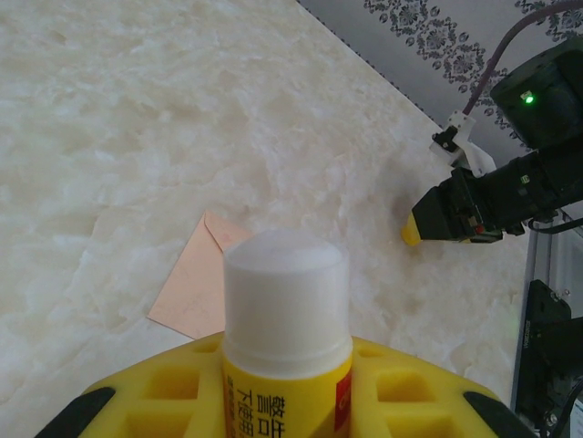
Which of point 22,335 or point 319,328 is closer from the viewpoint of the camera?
point 319,328

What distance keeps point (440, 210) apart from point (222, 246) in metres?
0.23

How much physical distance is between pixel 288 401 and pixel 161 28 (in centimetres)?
47.4

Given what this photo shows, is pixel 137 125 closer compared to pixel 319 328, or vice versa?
pixel 319 328

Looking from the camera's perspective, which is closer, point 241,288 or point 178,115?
point 241,288

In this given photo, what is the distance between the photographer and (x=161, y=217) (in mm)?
321

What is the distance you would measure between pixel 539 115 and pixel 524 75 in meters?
0.04

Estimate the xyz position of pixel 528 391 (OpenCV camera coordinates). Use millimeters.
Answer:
(279, 194, 407)

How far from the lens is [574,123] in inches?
10.76

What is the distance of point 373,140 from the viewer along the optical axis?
0.50 metres

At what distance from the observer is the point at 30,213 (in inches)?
10.89

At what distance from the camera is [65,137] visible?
0.32 metres

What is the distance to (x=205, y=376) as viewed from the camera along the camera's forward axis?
70mm

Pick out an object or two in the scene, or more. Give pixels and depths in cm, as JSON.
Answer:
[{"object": "uncapped glue stick", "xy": [287, 315], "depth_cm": 5.9}]

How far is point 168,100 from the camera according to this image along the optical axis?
383mm

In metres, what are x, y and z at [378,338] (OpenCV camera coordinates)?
(0.094, 0.117, 0.360)

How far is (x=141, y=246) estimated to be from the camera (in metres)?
0.30

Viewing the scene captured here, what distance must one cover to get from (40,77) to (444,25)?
1.830 ft
